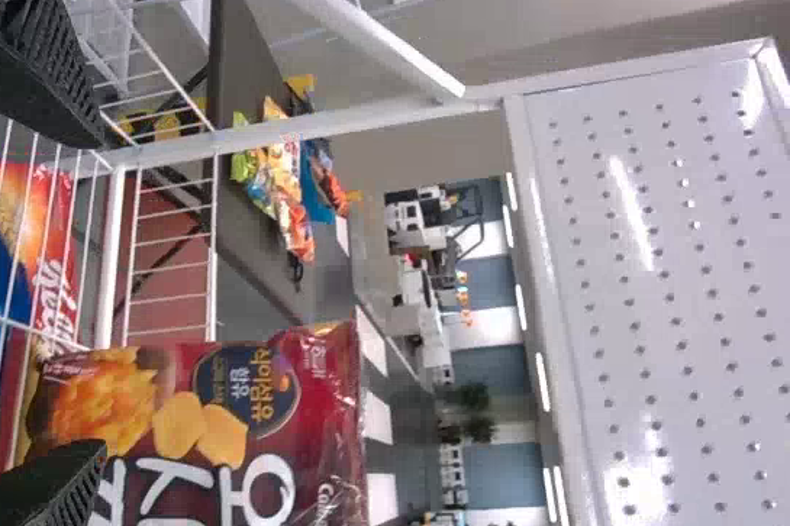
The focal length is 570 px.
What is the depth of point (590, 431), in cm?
35.7
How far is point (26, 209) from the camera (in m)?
0.426
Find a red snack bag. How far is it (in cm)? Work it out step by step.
Position in the image: (234, 438)
Endpoints: (30, 451), (360, 435)
Apparent size = √((360 - 30)² + (451 - 435)²) = 330 px
Actual size ≈ 21.0 cm
Distance from the camera = focal length × actual size / apparent size = 570 × 21.0 / 330 = 36.3 cm
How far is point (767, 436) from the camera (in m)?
0.335
